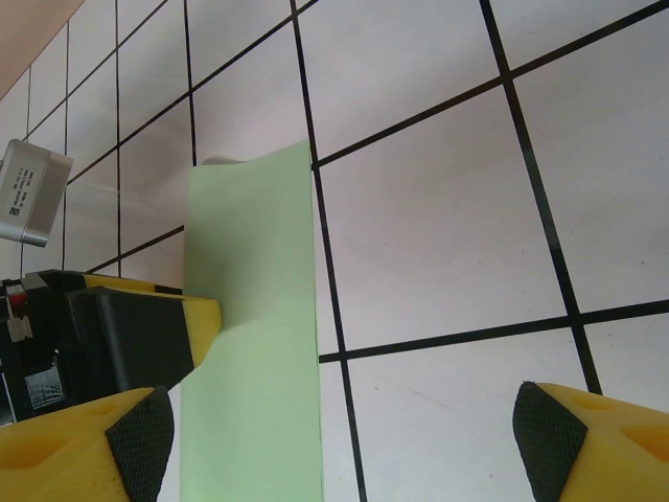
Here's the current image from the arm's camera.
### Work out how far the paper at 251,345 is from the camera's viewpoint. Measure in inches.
Approx. 9.1 inches

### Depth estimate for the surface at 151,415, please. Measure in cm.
Approx. 8.5 centimeters

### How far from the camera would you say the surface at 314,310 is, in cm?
Approx. 21.0 centimeters

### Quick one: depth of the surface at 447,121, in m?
Approx. 0.181 meters

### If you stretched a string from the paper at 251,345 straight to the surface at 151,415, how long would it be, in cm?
Approx. 14.8 centimeters

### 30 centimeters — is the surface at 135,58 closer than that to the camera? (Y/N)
N

